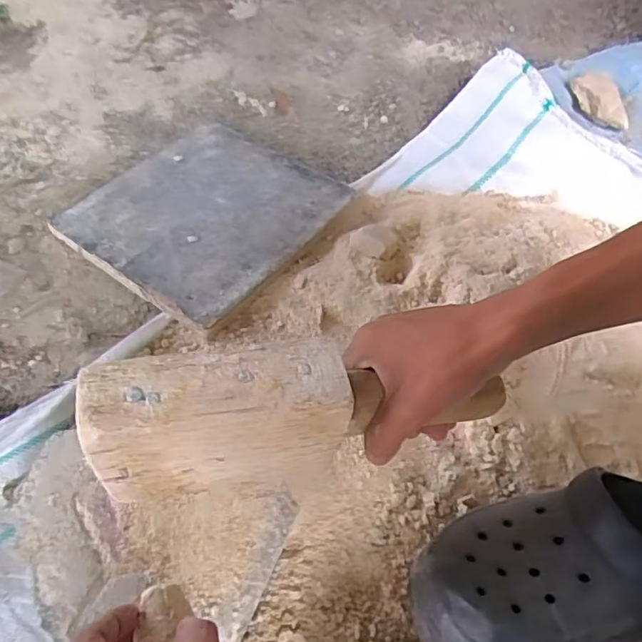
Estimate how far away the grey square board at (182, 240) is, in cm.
61.1
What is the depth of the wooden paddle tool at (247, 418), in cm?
33.3
